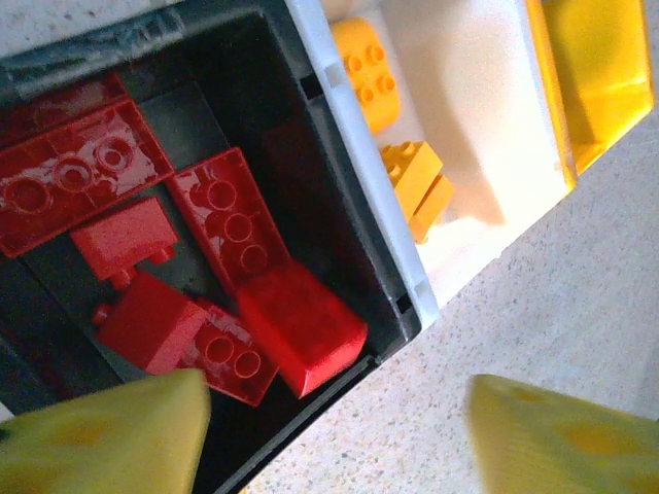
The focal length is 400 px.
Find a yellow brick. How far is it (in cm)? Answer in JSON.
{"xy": [413, 164], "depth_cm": 21.6}
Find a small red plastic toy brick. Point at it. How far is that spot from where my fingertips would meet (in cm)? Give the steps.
Where the fingertips would meet: at (334, 393), depth ≈ 9.3 cm
Small red plastic toy brick: at (307, 331), depth ≈ 16.2 cm
Ahead = object depth − fingertip depth = 16.2 − 9.3 = 6.9 cm
Right of the fingertips ≈ -1.0 cm
Down from the fingertips ≈ 0.0 cm
Distance = √(ahead² + right² + down²) = √(6.9² + (-1.0)² + 0.0²) = 7.0 cm
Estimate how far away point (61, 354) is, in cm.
13.2
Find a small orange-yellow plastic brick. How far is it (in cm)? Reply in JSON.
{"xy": [355, 36], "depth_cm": 20.2}
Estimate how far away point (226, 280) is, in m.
0.177
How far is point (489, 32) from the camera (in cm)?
19.6
